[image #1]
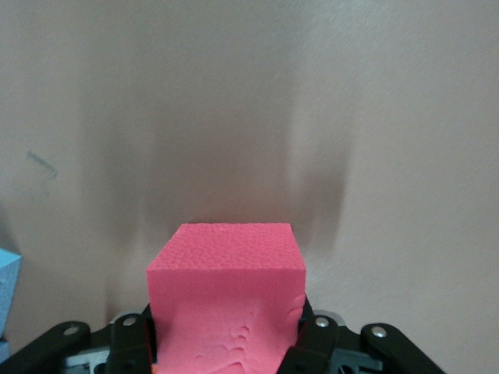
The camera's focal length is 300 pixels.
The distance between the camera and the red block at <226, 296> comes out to 11.0 centimetres.
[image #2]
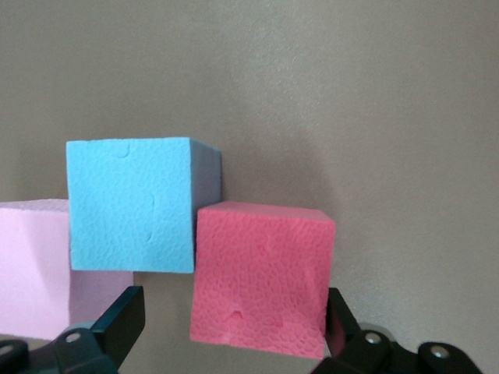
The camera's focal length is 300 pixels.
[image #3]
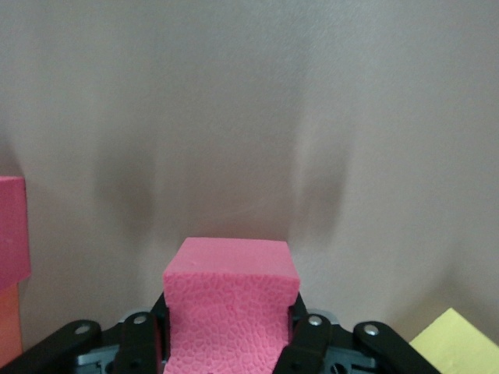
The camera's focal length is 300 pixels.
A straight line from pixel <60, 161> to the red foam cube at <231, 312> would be 13.3 centimetres long.
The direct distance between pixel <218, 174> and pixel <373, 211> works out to 9.3 centimetres.
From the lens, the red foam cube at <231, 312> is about 12.8 centimetres away.
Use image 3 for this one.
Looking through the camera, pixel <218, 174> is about 17.5 centimetres away.
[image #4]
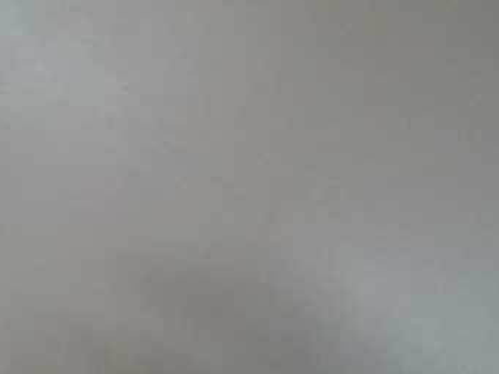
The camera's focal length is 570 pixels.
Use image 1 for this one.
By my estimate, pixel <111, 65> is 15.8 centimetres from the camera.
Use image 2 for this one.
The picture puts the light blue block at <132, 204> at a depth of 13.4 centimetres.
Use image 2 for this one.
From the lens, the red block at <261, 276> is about 13.1 centimetres away.
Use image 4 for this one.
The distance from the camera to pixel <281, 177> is 44.8 centimetres.
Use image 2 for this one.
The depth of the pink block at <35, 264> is 14.4 centimetres.
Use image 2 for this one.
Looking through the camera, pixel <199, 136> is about 19.2 centimetres away.
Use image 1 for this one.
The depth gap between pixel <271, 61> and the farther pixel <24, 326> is 3.4 centimetres.
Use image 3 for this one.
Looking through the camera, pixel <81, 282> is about 18.5 centimetres away.
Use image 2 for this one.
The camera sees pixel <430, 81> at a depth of 17.4 centimetres.
